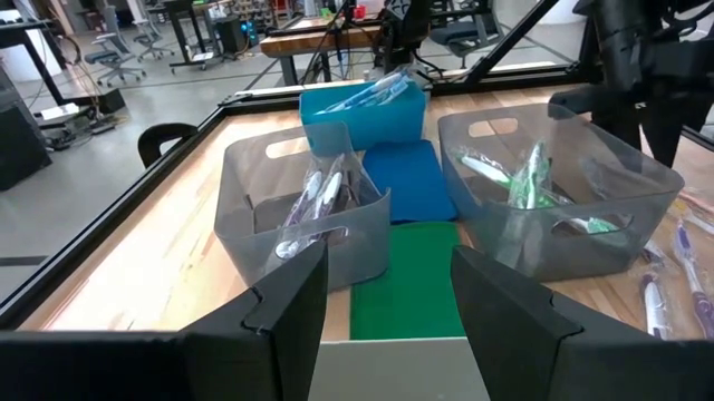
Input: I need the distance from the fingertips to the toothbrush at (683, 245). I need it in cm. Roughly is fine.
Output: 34
